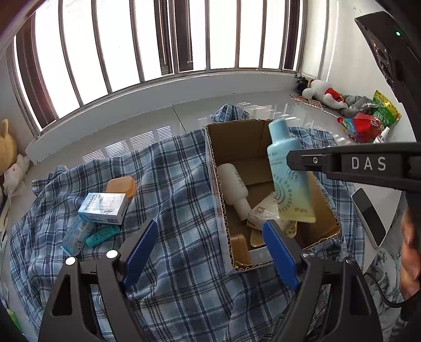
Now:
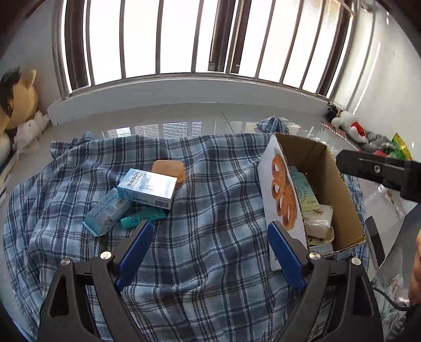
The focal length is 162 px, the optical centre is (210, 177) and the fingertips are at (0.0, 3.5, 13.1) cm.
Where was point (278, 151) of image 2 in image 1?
[209, 144]
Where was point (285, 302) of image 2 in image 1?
[244, 309]
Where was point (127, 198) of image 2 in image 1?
[88, 220]
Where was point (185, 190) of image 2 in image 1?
[134, 204]
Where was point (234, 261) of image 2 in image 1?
[182, 268]
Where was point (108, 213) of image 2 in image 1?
[76, 236]
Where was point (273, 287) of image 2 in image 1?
[231, 291]
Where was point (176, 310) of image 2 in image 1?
[138, 316]
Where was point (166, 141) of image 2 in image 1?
[120, 158]
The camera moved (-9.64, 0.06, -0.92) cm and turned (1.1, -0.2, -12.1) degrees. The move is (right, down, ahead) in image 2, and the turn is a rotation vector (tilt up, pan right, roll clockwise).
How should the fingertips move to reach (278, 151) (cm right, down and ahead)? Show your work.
Match in image 1: (209, 144)
Lens distortion: too large to triangulate
Depth ~ 23.0 cm
Right of the camera ~ 10.5 cm
Down from the camera ~ -4.0 cm
From the fingertips = (right, down, depth) - fingertips = (10.5, -4.0, 23.0) - (0.0, 3.5, 13.1) = (10.5, -7.5, 9.9) cm
Between the fingers? no
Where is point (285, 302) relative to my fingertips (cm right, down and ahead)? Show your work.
Match in image 1: (244, 309)
Lens distortion: too large to triangulate
Depth ~ 15.5 cm
Right of the camera ~ 10.4 cm
Down from the camera ~ 17.2 cm
From the fingertips = (right, down, depth) - fingertips = (10.4, 17.2, 15.5) - (0.0, 3.5, 13.1) = (10.4, 13.7, 2.4) cm
Between the fingers? no
